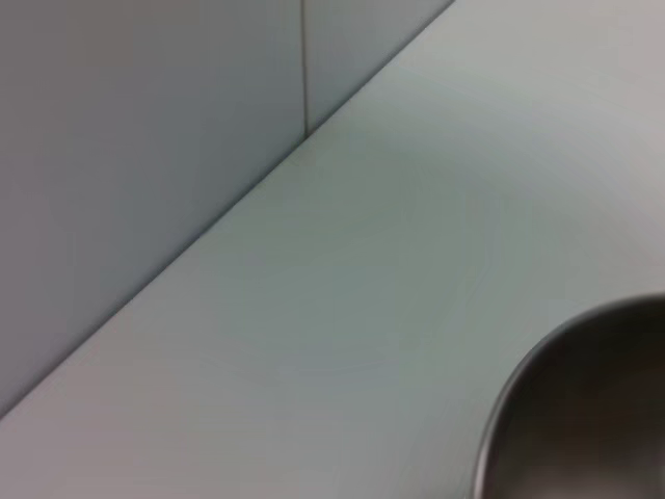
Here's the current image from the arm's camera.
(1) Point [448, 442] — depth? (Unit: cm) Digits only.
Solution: 30.1
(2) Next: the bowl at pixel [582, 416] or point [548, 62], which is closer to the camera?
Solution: bowl at pixel [582, 416]
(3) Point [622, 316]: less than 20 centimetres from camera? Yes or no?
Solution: no
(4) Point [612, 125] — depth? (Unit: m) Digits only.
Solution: 0.456
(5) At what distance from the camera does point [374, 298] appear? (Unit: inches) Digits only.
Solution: 14.0
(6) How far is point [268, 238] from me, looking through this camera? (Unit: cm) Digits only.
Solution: 38.4
